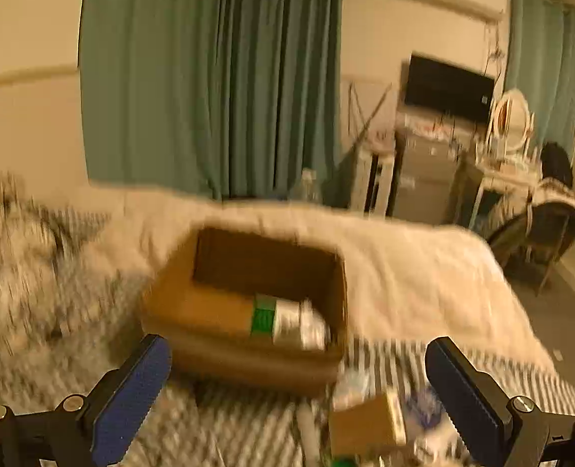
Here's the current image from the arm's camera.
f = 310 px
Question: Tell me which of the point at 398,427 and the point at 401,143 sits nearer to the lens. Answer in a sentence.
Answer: Depth-wise, of the point at 398,427 and the point at 401,143, the nearer is the point at 398,427.

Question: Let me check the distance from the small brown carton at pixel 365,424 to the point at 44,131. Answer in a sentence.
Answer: As the crow flies, the small brown carton at pixel 365,424 to the point at 44,131 is 116.8 cm.

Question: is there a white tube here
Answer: Yes.

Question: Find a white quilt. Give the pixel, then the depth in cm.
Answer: 411,278, 64.4 cm

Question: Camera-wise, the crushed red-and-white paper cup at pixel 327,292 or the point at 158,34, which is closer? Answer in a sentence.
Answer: There isn't a crushed red-and-white paper cup in this view.

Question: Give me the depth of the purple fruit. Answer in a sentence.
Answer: The camera can't see the purple fruit from here.

